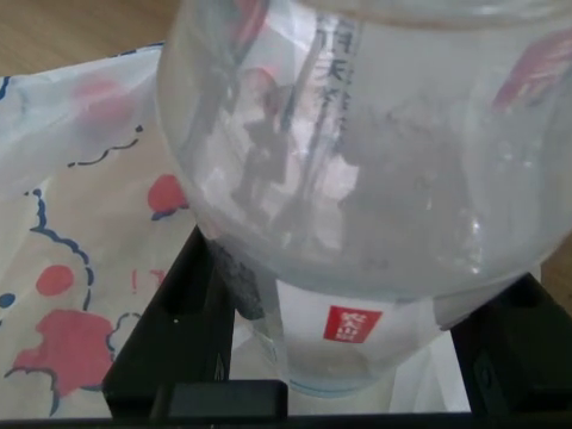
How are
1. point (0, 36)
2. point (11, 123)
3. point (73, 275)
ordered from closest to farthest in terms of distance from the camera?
1. point (11, 123)
2. point (73, 275)
3. point (0, 36)

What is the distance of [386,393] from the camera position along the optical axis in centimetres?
16.6

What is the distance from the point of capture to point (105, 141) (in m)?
0.185

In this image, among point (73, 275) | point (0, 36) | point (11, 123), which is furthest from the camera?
point (0, 36)

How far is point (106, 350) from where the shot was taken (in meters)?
0.186

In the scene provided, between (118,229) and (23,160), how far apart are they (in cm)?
6.5

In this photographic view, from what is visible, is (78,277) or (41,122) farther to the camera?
(78,277)

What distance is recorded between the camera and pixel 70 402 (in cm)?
17.5

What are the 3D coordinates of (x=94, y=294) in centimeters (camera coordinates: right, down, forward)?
(-9.6, 4.0, 19.7)

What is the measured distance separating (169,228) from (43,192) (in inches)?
2.47

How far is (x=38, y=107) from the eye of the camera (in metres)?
0.151

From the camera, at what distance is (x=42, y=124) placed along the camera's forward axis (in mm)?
153

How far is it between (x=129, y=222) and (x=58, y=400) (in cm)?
9.0

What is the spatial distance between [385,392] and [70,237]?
6.76 inches

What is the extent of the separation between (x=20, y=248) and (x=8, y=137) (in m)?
0.072

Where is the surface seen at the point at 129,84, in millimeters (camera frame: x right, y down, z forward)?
(-70, -59, 177)

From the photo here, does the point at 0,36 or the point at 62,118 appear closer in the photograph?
the point at 62,118

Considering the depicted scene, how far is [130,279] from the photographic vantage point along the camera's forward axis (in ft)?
0.663

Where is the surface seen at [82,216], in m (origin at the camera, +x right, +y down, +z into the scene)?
(-0.108, 0.001, 0.210)

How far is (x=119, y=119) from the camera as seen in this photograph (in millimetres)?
184

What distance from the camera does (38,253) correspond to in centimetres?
19.9

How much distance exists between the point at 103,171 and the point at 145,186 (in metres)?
0.024
